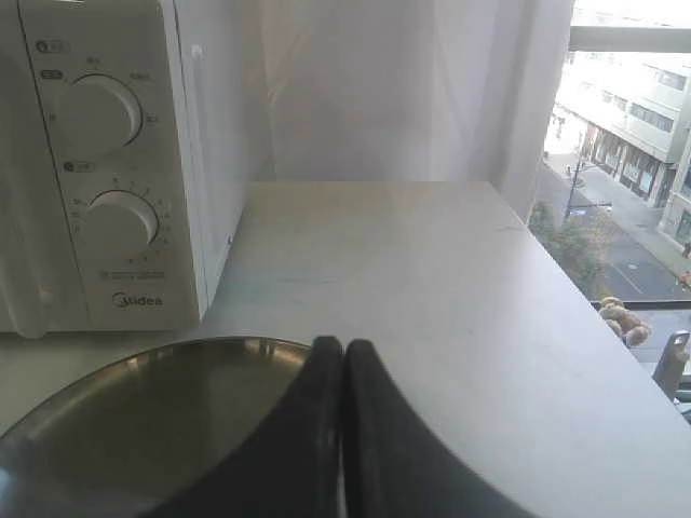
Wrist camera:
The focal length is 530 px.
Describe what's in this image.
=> A dark gripper points over a white table with a round, dark, shiny dish and a white Midea appliance with two knobs, beside a window overlooking a street.
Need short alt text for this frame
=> Gripper over white table beside Midea appliance
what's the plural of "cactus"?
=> Cacti or cactuses
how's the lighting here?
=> Daylight from the window, foreground dim
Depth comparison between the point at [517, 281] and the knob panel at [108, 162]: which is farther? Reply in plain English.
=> Checking the point at [517, 281] against the knob panel at [108, 162], the farther from the camera turns out to be the point at [517, 281].
